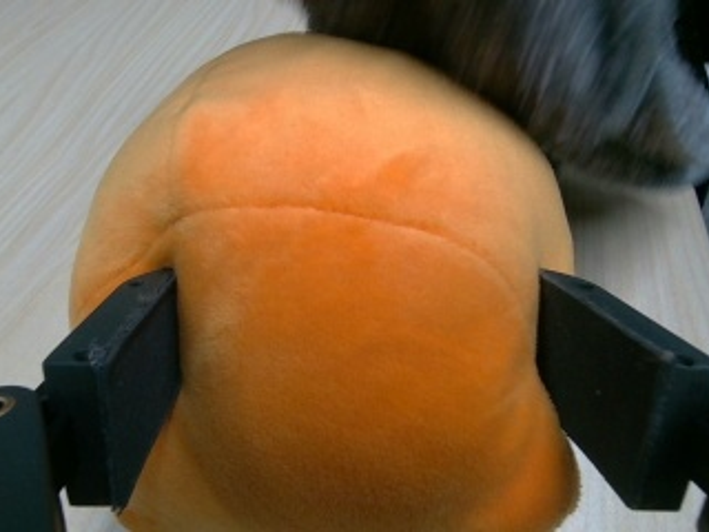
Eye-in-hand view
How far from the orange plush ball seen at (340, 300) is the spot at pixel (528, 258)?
about 3.7 centimeters
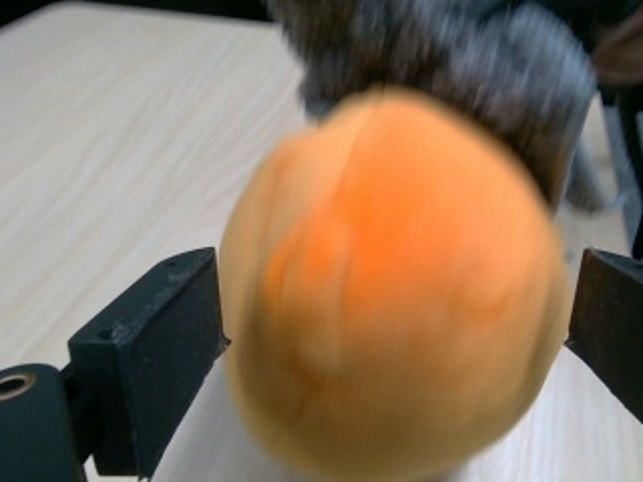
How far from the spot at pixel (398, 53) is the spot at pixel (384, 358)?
about 8.9 centimeters
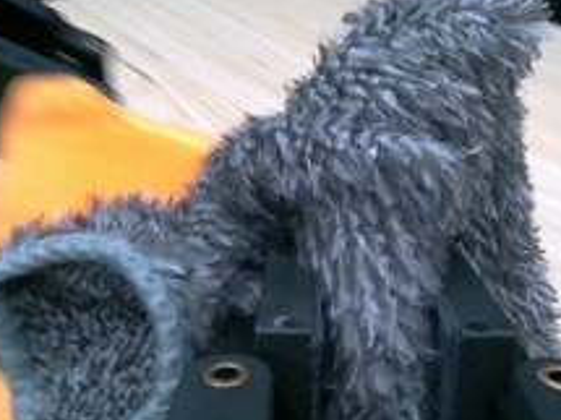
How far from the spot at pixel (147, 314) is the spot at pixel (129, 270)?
about 0.8 centimeters
